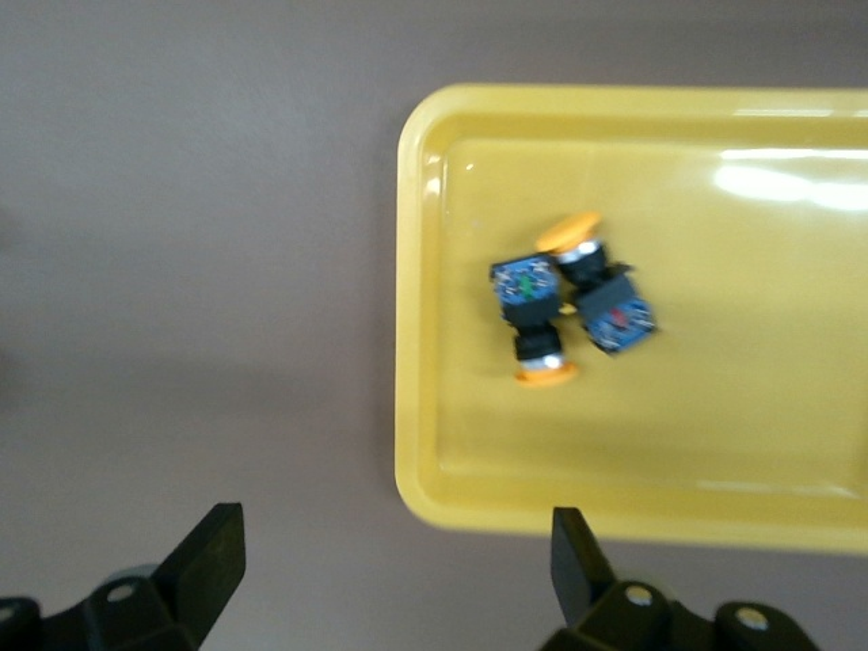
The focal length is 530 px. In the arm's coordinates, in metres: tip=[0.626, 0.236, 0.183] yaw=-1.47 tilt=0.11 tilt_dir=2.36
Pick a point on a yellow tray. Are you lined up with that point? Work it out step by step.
Yellow tray: pixel (722, 433)
Going straight down, the gripper lands at: (441, 367)
Offset right in the picture ≈ 0.184 m
Offset up in the picture ≈ -0.044 m
Picture right, in the arm's axes = (cos(yaw), sin(yaw)) = (cos(-1.47), sin(-1.47)) = (0.101, -0.995)
Picture up, in the arm's axes = (-sin(yaw), cos(yaw)) = (0.995, 0.101)
Move = offset right · picture right + offset up · picture up = 0.184 · (0.101, -0.995) + (-0.044) · (0.995, 0.101) = (-0.025, -0.188) m
Target = tip + move = (0.626, 0.236) + (-0.025, -0.188) = (0.601, 0.048) m
Distance to move = √((-0.025)² + (-0.188)²) = 0.190 m
Lined up (within 0.02 m)? 0.190 ≥ 0.02, so no
